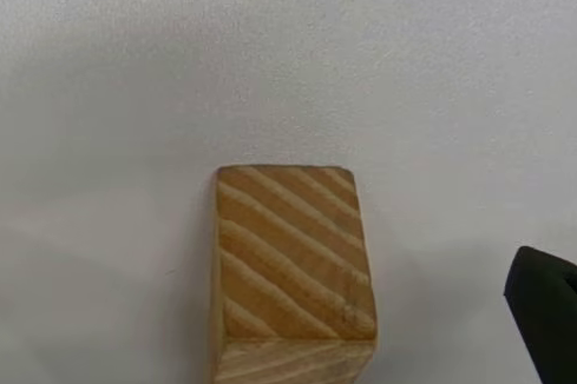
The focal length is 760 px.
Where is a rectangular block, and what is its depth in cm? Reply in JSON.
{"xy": [293, 293], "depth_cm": 12.1}
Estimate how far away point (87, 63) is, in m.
0.129
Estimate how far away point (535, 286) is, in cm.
11.6
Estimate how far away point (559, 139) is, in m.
0.138
